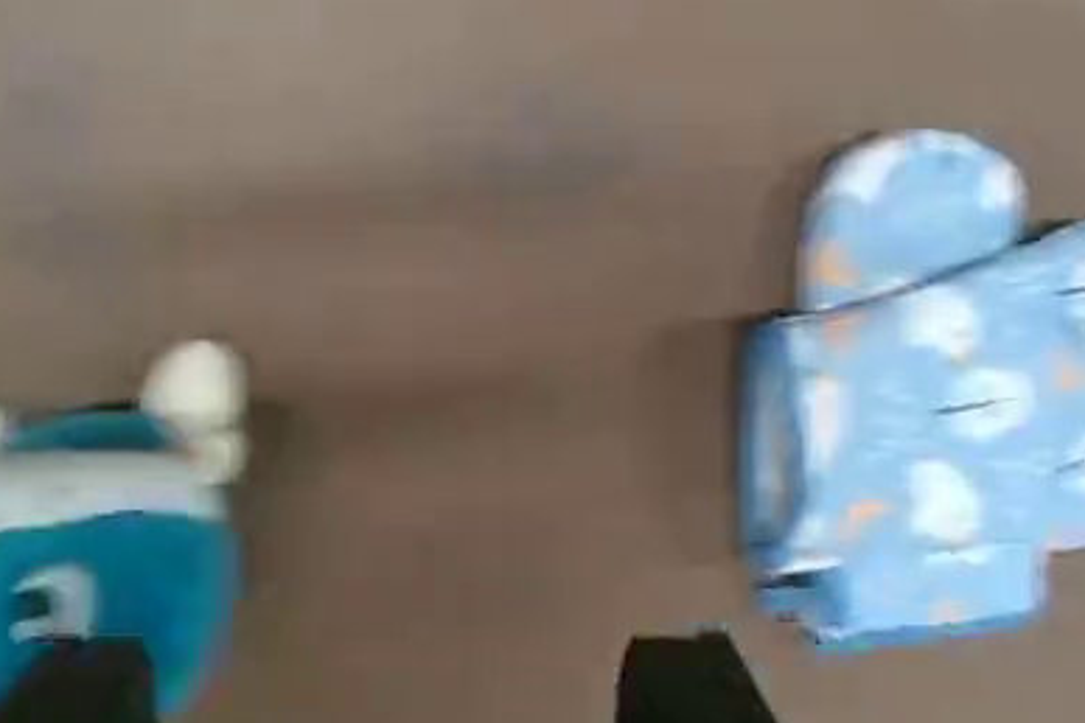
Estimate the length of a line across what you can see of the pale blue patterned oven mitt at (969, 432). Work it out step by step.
Actual span ≈ 22.6 cm
Edge pixels: (876, 642), (1061, 228)
Span in the image = √((1061 − 876)² + (642 − 228)²) = 453 px
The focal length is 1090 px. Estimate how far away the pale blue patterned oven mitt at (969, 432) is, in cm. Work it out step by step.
Distance from the camera = focal length × actual span ÷ span in the image = 1090 × 22.6 ÷ 453 = 54.4 cm
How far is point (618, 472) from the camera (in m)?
0.528
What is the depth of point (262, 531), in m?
0.504
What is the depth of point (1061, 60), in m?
0.518
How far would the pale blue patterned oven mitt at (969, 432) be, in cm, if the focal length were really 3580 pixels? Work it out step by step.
Distance from the camera = focal length × actual span ÷ span in the image = 3580 × 22.6 ÷ 453 = 178.6 cm
